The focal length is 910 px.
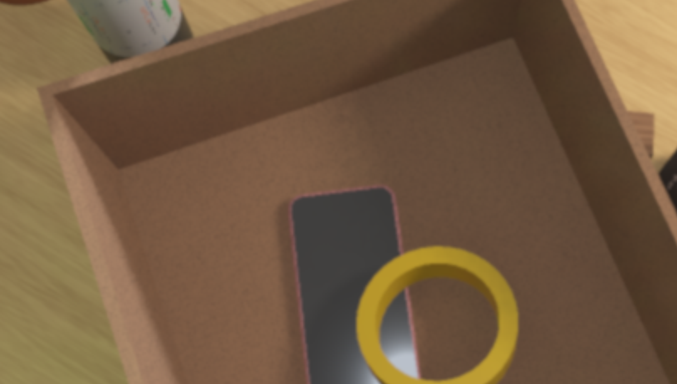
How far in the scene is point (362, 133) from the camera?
24.99 inches

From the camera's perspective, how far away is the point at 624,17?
654 mm

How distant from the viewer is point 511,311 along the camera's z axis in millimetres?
544

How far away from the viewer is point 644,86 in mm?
635

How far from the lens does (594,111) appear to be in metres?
0.536

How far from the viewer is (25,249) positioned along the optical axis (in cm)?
62.8

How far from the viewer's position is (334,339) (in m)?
0.582
